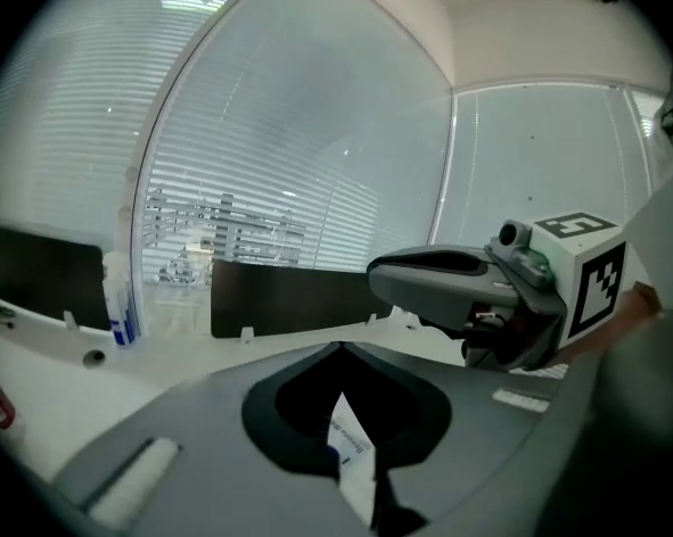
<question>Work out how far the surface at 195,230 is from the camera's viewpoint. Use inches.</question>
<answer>The depth is 13.7 in.</answer>
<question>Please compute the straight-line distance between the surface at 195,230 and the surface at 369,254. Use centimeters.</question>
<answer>Roughly 58.0 cm in a straight line.</answer>
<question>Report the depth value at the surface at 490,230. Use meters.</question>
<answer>The surface at 490,230 sits about 0.650 m away.</answer>
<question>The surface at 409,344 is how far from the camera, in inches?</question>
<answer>Looks like 26.5 in.</answer>
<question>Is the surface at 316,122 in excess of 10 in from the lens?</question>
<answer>Yes</answer>
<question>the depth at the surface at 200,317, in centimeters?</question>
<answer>Roughly 40.7 cm.</answer>
